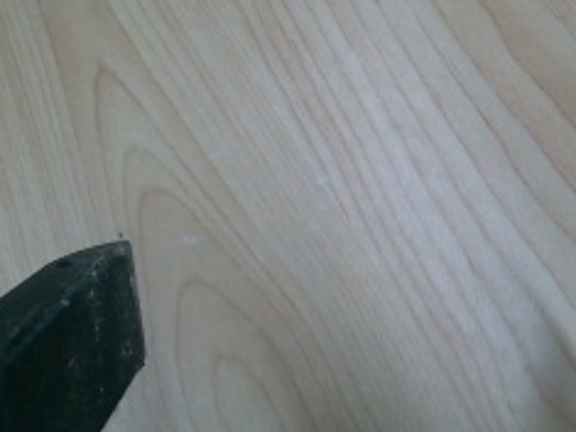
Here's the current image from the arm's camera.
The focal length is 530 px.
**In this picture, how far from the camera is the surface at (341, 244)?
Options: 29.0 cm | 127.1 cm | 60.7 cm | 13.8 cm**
13.8 cm

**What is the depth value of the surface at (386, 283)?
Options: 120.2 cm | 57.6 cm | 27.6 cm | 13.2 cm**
13.2 cm

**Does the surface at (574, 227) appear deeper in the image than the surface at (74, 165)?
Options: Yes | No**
No

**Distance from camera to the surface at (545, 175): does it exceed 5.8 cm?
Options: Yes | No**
Yes

